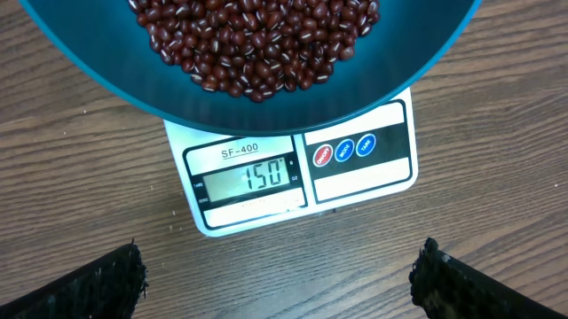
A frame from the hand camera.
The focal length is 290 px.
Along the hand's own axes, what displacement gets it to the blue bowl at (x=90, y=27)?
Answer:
Left by 73 mm, up by 70 mm, forward by 48 mm
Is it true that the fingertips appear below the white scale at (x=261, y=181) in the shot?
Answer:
Yes
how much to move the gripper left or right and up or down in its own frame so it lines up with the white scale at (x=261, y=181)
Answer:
Left by 15 mm, down by 21 mm
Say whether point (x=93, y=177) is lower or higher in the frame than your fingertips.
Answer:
Higher
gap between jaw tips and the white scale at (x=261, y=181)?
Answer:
About 93 mm
